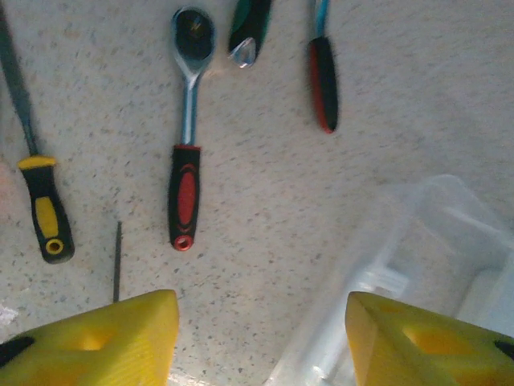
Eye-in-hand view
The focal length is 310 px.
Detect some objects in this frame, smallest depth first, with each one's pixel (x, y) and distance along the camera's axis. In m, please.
1. dark green tool handle: [51, 226], 0.171 m
2. red black ratchet wrench: [193, 31], 0.187 m
3. dark green tool handle: [184, 190], 0.191 m
4. dark green tool handle: [250, 17], 0.194 m
5. thin black metal rod: [117, 259], 0.195 m
6. clear plastic container: [430, 244], 0.295 m

